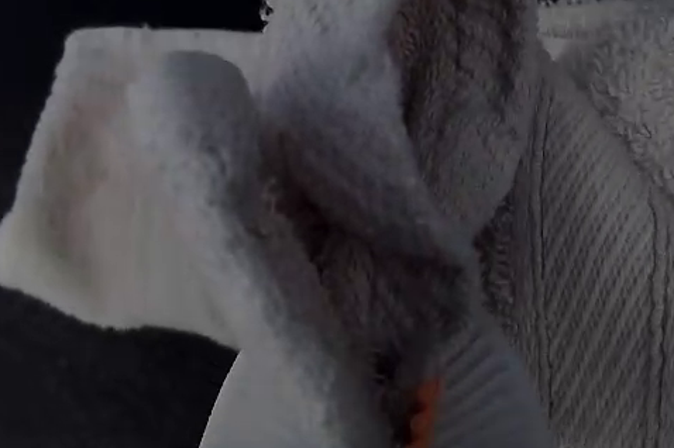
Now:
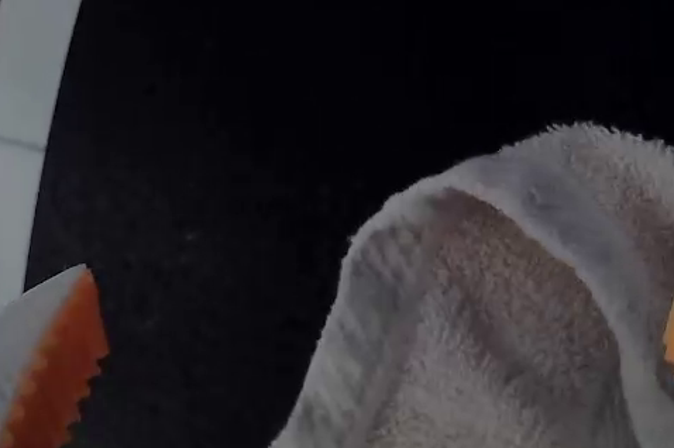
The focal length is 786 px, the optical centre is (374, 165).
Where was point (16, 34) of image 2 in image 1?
out of view
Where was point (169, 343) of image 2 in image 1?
out of view
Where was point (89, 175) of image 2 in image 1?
out of view
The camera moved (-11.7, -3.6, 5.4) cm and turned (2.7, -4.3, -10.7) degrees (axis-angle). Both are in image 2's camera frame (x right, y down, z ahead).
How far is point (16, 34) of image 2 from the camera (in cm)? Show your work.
Same point in image 1: out of view, so can't triangulate
Estimated depth ≈ 52.1 cm
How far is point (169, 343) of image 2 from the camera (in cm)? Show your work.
Same point in image 1: out of view, so can't triangulate
Estimated depth ≈ 32.6 cm
